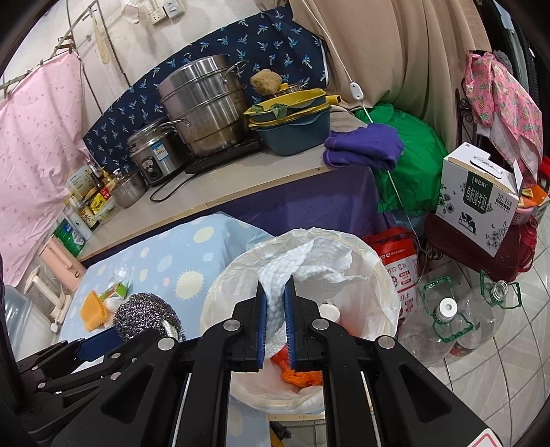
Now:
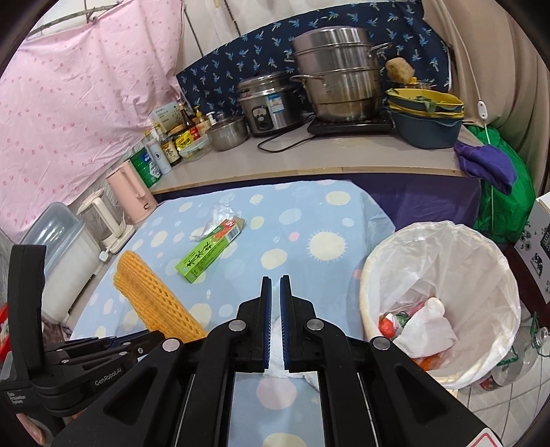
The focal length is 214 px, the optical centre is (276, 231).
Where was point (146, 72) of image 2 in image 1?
[55, 142]
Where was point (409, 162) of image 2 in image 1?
[270, 176]
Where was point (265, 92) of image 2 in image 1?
[150, 142]
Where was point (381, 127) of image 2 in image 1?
[249, 147]
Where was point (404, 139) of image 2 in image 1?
[273, 151]
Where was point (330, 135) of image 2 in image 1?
[208, 169]
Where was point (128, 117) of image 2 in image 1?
[47, 190]
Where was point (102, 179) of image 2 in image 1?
[37, 256]
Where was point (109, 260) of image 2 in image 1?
[60, 330]
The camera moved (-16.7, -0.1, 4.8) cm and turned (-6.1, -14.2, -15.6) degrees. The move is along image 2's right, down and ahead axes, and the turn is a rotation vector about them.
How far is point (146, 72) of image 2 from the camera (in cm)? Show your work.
Match in image 1: (55, 142)
Lens distortion: too large to triangulate
Estimated depth ~ 74.0 cm
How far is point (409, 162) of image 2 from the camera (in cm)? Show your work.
Match in image 1: (270, 176)
Lens distortion: too large to triangulate
Estimated depth ~ 40.7 cm
